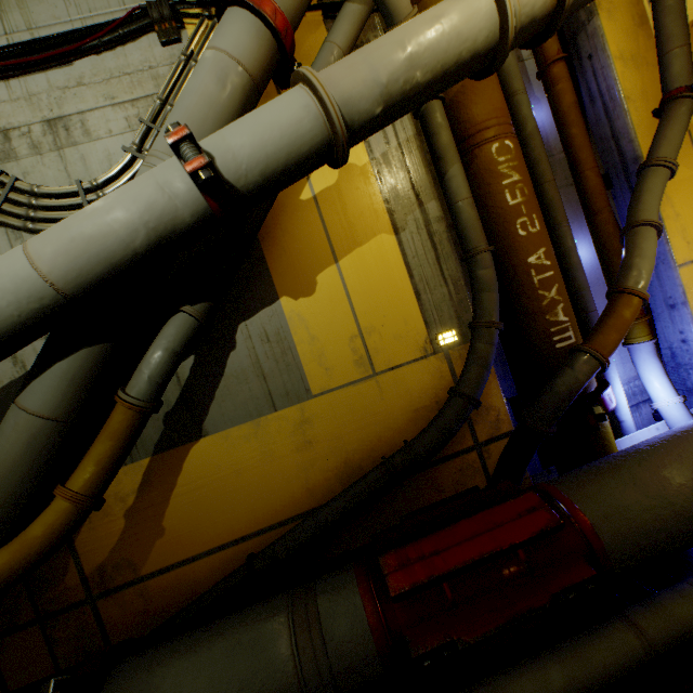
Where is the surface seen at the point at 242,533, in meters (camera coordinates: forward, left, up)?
(3.32, 1.00, -1.79)

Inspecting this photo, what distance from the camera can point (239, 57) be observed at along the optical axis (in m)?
2.66

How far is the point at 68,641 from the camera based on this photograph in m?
3.13

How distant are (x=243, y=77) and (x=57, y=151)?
1.92 m

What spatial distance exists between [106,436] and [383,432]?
234cm

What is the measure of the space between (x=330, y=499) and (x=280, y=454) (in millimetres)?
637

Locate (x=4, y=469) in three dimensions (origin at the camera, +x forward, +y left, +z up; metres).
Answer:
(2.43, 2.39, -0.86)

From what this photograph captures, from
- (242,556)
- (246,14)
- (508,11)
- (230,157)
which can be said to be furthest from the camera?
(242,556)

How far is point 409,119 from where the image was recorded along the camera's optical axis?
3.56 m

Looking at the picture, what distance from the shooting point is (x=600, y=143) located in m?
4.23

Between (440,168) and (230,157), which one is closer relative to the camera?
(230,157)

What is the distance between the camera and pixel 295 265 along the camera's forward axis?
3406mm

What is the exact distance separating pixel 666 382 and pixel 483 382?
2.27 metres

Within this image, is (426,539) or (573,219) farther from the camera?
(573,219)

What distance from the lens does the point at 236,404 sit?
3.33 metres

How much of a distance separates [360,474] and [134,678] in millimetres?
2120

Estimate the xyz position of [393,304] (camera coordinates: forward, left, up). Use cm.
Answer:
(352, -48, 42)

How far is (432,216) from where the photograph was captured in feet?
11.7

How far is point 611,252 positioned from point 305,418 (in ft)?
12.5

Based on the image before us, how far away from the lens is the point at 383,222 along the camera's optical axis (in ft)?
11.5

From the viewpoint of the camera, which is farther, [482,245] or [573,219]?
[573,219]

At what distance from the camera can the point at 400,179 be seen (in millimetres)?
3539

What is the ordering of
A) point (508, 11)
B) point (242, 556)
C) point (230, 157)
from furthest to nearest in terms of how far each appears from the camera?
point (242, 556), point (508, 11), point (230, 157)
